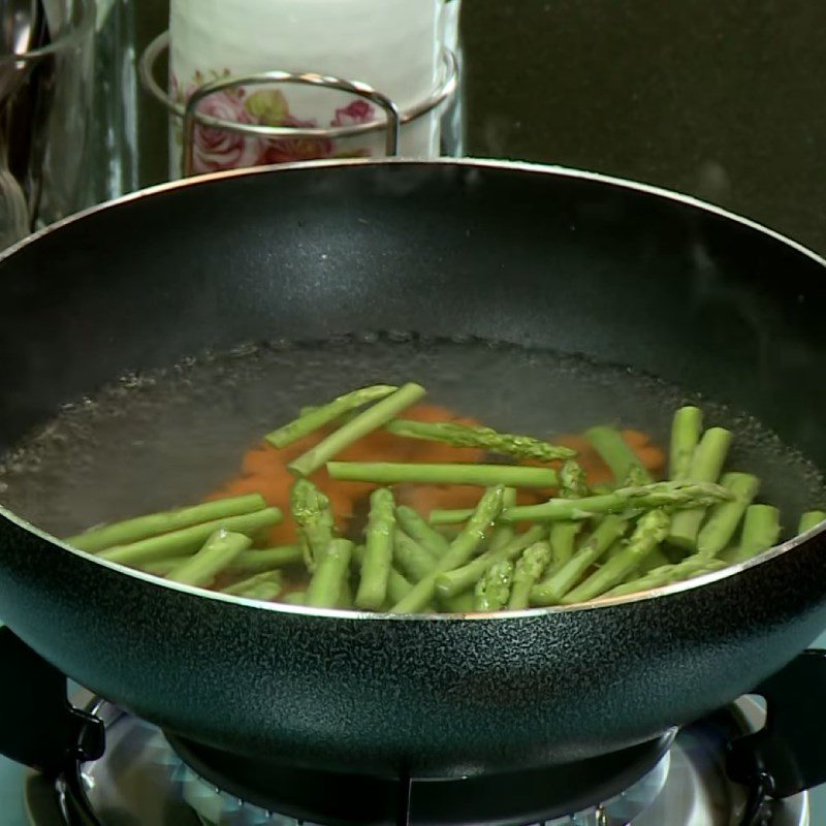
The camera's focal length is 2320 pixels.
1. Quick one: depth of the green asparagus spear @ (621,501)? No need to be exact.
66cm.
